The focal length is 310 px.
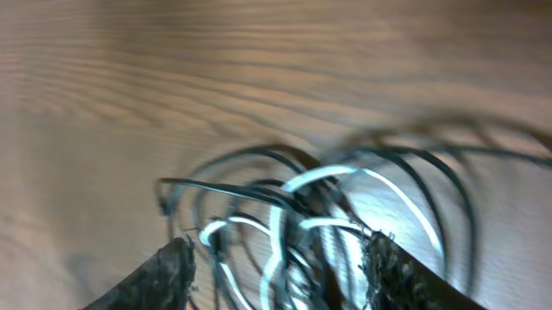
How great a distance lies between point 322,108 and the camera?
8.92 inches

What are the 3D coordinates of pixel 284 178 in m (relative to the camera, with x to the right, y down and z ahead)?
(0.007, 0.018, 0.250)

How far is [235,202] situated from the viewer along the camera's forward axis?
27.8cm

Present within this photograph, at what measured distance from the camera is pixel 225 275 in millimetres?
296

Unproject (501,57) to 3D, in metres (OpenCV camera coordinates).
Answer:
(0.124, -0.054, 0.172)

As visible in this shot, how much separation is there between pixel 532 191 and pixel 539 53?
0.074 m

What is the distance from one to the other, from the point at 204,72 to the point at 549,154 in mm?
245

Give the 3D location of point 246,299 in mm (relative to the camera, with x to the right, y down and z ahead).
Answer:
(-27, 133, 288)

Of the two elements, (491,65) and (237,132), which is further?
(237,132)

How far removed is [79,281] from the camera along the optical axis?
17.13 inches

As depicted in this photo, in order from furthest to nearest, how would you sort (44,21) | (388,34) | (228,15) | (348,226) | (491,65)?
1. (44,21)
2. (228,15)
3. (348,226)
4. (388,34)
5. (491,65)

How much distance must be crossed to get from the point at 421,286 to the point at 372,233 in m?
0.159

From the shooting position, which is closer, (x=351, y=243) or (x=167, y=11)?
(x=351, y=243)

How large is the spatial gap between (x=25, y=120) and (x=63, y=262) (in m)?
0.215

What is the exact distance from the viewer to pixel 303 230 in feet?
0.799

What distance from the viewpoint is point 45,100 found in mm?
413

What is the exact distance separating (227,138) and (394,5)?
0.526 ft

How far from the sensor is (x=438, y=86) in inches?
7.44

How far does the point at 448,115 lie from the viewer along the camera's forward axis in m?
0.189

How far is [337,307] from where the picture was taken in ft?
0.795

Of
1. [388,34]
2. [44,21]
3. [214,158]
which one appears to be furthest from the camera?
[44,21]

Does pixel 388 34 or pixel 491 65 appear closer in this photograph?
pixel 491 65

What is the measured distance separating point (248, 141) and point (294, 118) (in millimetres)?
46
